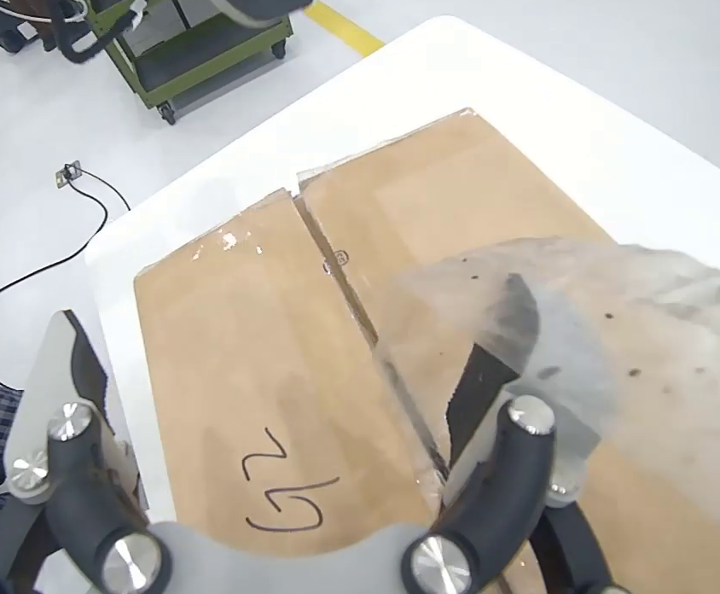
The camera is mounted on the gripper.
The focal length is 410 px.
Query: How far apart, point to point, are the box at pixel (418, 193) and the green cart at pixel (199, 48)? Give it in centimeters.
Result: 171.9 cm.
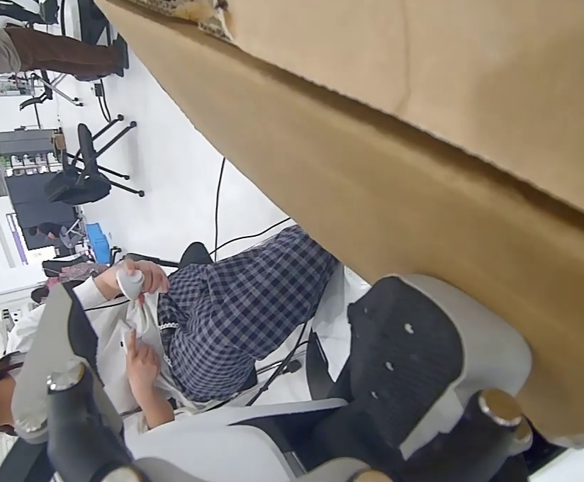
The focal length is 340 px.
Query: How far apart, point to point, are the surface at (166, 137) and the surface at (63, 383)? Give it in centimeters.
Result: 236.2 cm.
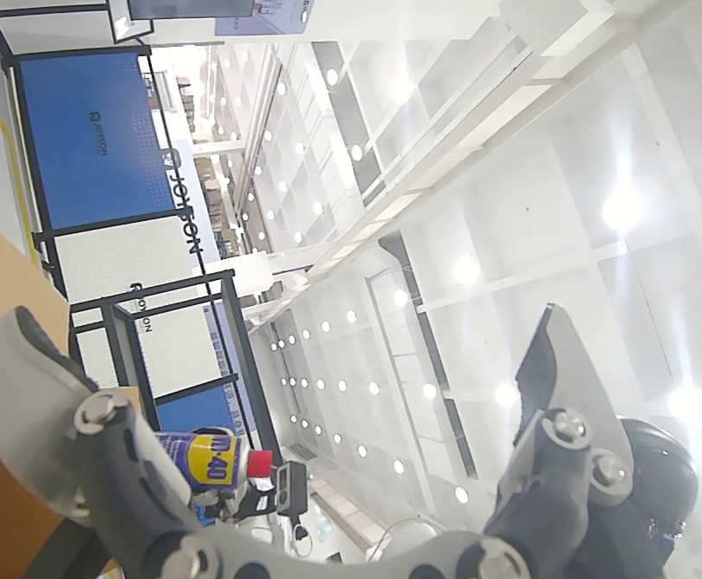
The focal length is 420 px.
Query: How far apart, point to point, are the surface at (665, 471) and the surface at (679, 237)? Give it in centimeters.
Result: 317.4 cm.
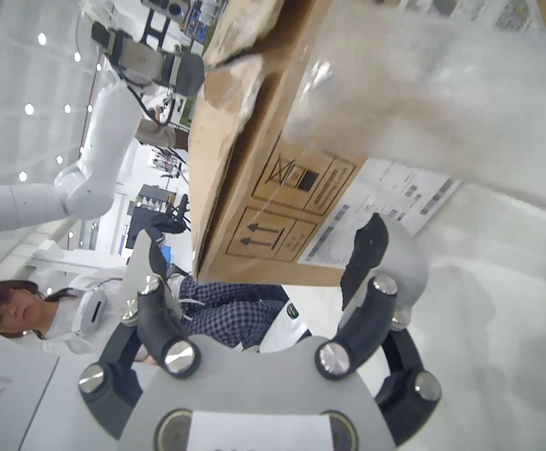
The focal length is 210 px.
Query: How far apart, point to point, are the surface at (72, 242) and the surface at (433, 219)? Give it in centimeters.
Result: 794.8 cm.
